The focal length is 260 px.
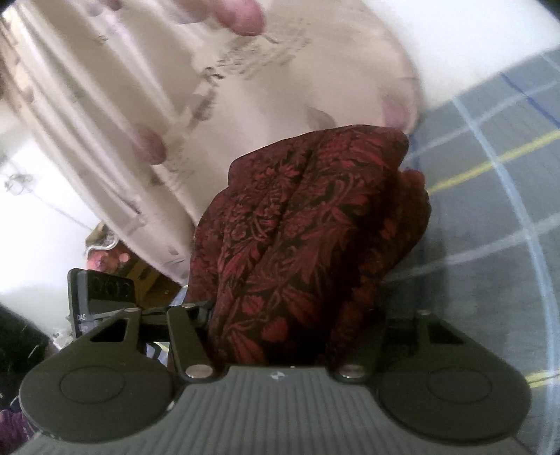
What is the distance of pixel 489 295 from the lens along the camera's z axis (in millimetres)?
126

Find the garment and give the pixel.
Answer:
[300,230]

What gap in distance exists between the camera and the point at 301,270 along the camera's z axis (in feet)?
0.258

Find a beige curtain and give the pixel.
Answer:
[209,86]

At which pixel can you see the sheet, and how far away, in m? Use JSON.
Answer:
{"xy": [490, 209], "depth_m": 0.168}

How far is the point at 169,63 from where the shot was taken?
49.2 centimetres

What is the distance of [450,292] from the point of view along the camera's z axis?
15.8cm

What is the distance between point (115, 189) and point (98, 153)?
275mm

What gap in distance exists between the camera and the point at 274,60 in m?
0.396

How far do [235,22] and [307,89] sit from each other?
194 millimetres

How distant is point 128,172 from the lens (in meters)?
0.754

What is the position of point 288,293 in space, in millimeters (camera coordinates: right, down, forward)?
(3, 18, 77)

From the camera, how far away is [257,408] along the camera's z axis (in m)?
0.046

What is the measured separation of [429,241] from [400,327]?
0.546ft

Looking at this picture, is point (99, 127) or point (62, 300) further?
point (62, 300)

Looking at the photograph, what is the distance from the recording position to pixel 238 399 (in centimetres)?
4.8

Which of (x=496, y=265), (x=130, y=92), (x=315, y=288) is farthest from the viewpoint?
(x=130, y=92)

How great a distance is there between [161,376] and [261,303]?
0.038 meters

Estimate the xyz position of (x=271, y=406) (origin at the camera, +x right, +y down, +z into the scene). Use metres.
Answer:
(-0.001, 0.037, 0.047)

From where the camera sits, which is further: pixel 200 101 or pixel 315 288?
pixel 200 101
